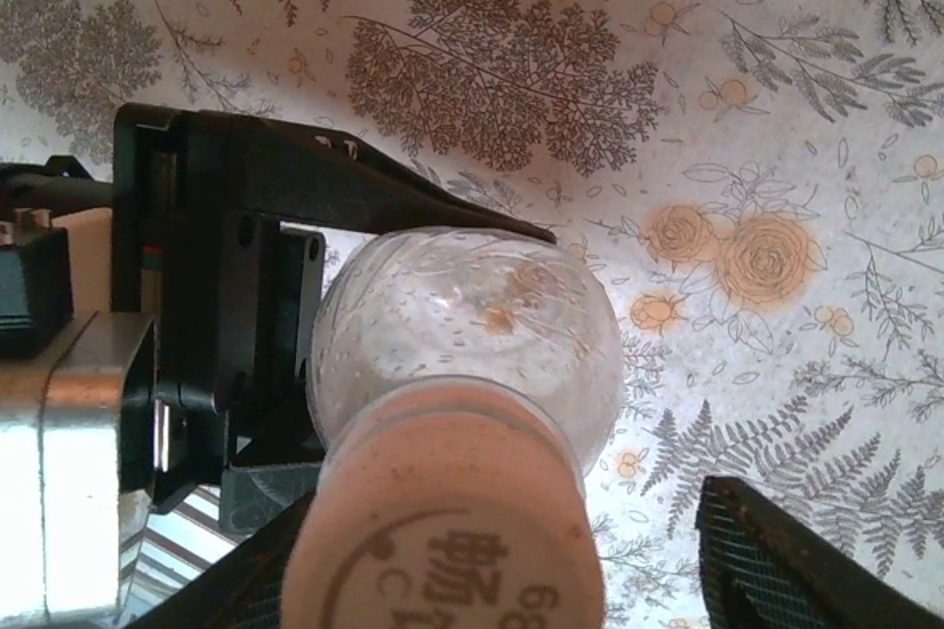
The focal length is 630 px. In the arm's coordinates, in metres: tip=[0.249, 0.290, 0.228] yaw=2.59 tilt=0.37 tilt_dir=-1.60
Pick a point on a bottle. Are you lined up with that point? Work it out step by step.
Bottle: at (464, 338)
Where the gripper would land: (607, 303)
Error right in the image ≈ -0.019 m
Error up in the image ≈ 0.020 m (measured parallel to the ground, though from here the point appears below the landing spot)
Image right, in the arm's axes = (cos(yaw), sin(yaw)) = (cos(2.59), sin(2.59)) = (-0.852, 0.524)
Image up, in the arm's axes = (-sin(yaw), cos(yaw)) = (-0.524, -0.852)
Move = error right × image right + error up × image up = -0.019 × (-0.852, 0.524) + 0.020 × (-0.524, -0.852) = (0.006, -0.027) m
Goal = tip + move = (0.249, 0.290) + (0.006, -0.027) = (0.255, 0.263) m
Length of the move = √(0.006² + (-0.027)²) = 0.028 m
Lined up (within 0.02 m)? 0.028 ≥ 0.02, so no
